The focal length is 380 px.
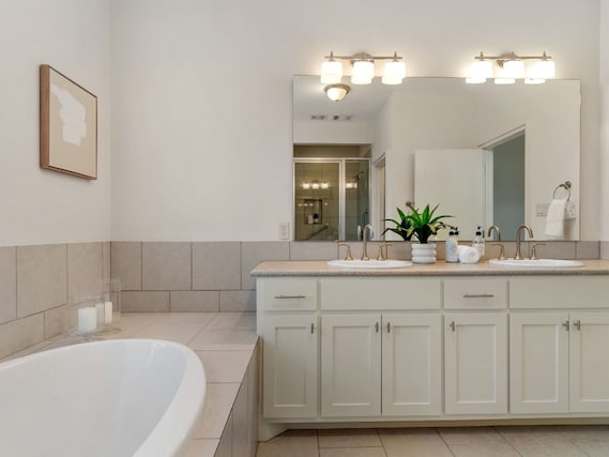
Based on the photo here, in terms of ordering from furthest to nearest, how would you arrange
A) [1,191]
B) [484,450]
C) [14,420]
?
[484,450]
[1,191]
[14,420]

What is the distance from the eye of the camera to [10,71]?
1.58m

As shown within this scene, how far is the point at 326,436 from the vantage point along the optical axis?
1995mm

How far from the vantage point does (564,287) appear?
1962 mm

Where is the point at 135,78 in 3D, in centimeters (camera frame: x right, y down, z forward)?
(-107, -95, 244)

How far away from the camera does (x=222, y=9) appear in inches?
96.5

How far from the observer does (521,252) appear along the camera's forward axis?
2513 millimetres

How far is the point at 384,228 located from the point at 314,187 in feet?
1.73

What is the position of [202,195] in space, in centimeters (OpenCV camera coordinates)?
(-65, -21, 246)

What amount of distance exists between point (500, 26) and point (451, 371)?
221 cm

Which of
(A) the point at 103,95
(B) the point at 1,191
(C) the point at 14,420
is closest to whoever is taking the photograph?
(C) the point at 14,420

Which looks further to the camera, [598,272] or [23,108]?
[598,272]

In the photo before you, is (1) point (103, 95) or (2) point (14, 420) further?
(1) point (103, 95)

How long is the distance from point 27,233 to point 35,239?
0.19ft

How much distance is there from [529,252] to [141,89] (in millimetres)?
2708

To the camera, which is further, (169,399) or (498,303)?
(498,303)

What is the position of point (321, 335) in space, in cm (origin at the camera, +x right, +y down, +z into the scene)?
(9, 54, 194)

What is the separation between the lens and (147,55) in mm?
2443

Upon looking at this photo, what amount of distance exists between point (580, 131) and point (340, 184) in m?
1.63

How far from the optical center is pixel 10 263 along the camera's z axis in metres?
1.56

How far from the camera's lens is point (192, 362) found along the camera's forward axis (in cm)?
131

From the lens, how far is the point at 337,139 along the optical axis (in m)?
2.47

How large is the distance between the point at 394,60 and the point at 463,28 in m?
0.53
